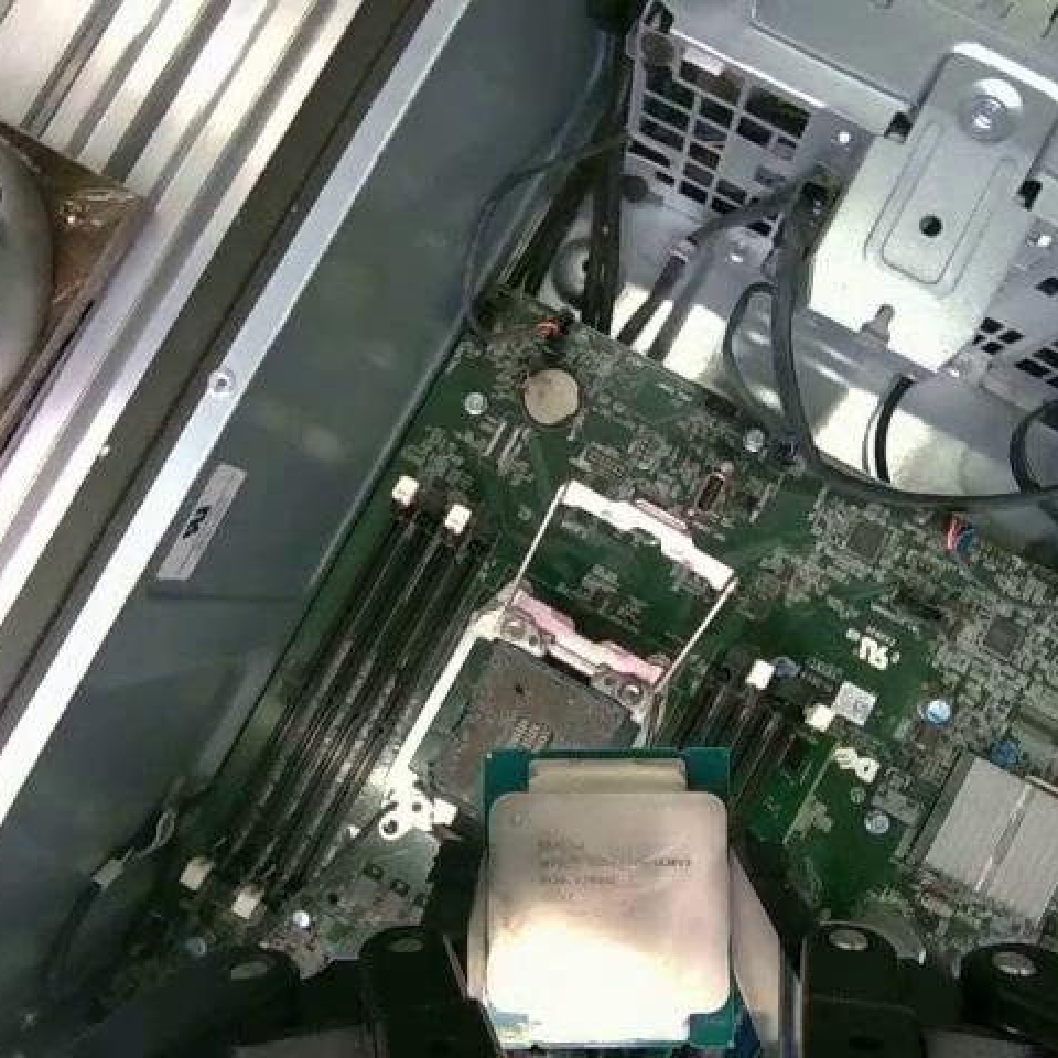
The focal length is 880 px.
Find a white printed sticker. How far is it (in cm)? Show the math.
Pixel: (197, 534)
Edge pixels: (171, 580), (232, 468)
Apparent size = sqrt((232 - 171)^2 + (580 - 468)^2) = 128 px
True size ≈ 3.0 cm
Depth = focal length * true size / apparent size = 880 * 3.0 / 128 = 20.6 cm
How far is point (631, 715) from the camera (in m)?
0.30
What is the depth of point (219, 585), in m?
0.23
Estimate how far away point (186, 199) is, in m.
0.34
